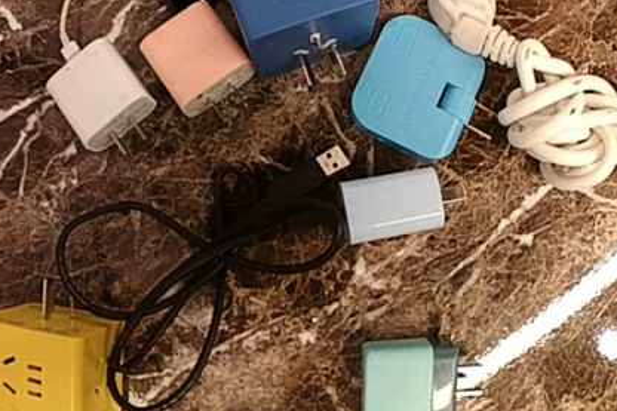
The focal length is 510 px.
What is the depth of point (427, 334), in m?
0.24
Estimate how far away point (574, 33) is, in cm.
23.4
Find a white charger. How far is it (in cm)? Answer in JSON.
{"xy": [98, 91], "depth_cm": 24.2}
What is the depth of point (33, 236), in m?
0.27
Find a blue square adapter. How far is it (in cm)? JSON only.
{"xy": [306, 2], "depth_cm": 19.7}
